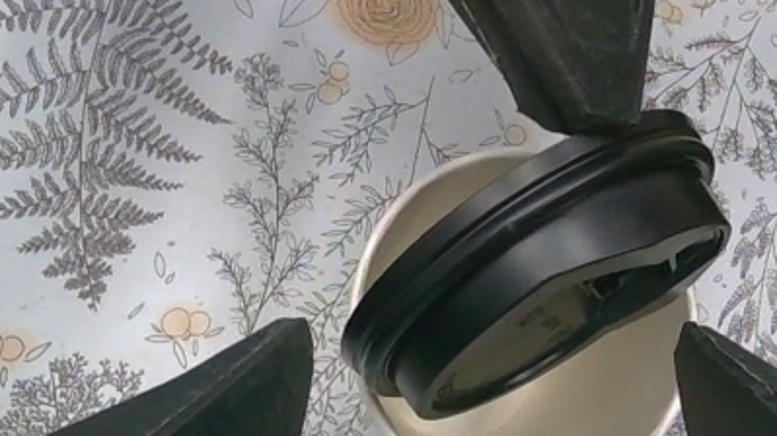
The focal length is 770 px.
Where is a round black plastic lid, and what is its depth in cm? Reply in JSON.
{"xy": [596, 232], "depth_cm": 13.2}
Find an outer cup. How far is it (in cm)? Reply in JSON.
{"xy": [569, 431], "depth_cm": 20.4}
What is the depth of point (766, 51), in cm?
36.1
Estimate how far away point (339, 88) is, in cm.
30.5
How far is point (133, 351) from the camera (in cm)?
26.4
